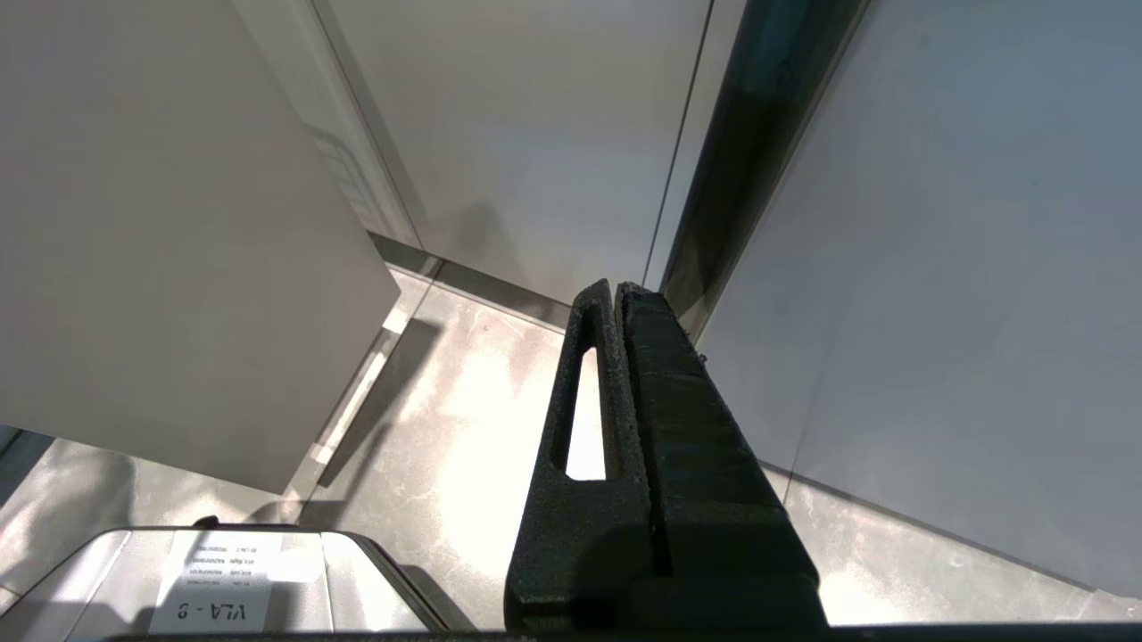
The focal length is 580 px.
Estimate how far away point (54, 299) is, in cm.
34.6
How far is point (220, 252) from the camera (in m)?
0.46
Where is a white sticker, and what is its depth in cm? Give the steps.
Pixel: (216, 585)
Endpoints: (161, 582), (271, 582)
Size in pixels = 271 − 161 = 110 px
Actual size ≈ 9.7 cm
Distance from the camera = focal length × actual size / size in pixels = 580 × 9.7 / 110 = 51.1 cm
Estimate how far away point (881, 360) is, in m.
0.43
